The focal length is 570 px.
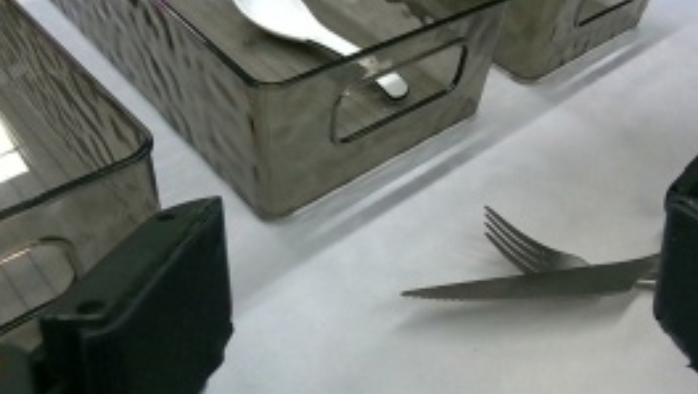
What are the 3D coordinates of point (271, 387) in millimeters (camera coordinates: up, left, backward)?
(-69, 27, -210)

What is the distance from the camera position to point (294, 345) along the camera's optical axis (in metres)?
0.222

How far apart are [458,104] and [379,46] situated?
3.50 inches

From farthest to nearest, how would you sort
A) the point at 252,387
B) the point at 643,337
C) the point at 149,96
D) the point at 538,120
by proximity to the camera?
the point at 538,120, the point at 149,96, the point at 643,337, the point at 252,387

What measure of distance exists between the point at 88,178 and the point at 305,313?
0.098 meters

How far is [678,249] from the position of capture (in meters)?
0.084

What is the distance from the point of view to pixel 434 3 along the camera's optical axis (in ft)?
1.054

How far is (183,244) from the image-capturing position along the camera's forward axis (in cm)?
8.1

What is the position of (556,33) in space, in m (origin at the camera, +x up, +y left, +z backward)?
(0.099, -0.126, -0.335)

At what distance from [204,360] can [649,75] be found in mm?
385

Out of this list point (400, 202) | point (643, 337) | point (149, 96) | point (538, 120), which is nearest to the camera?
point (643, 337)

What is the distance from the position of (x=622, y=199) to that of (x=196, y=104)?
21.8cm

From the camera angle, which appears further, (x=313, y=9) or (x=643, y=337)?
(x=313, y=9)

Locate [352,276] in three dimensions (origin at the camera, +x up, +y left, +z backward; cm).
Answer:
(-3.4, -0.2, -24.6)

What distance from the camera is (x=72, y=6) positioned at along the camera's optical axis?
1.150 ft

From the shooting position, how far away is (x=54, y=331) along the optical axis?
0.213 feet

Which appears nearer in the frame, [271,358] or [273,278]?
[271,358]

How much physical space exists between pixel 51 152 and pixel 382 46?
16.5 cm

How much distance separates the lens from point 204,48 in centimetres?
23.0

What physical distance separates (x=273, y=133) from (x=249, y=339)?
80 mm

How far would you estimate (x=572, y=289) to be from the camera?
0.796 feet

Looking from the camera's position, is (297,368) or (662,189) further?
(662,189)

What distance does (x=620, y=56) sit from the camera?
0.390 meters
